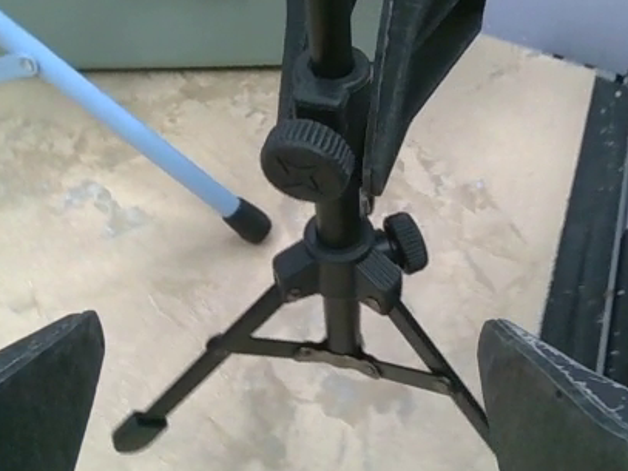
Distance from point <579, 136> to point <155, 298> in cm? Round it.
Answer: 34cm
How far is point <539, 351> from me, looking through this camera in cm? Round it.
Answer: 12cm
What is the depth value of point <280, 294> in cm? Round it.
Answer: 23cm
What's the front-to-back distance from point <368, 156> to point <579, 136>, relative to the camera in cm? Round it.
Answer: 33cm
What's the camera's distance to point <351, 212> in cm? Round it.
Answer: 19cm
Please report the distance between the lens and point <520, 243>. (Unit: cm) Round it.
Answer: 42cm
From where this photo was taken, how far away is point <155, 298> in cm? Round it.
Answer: 36cm
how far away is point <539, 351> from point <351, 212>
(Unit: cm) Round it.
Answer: 8cm
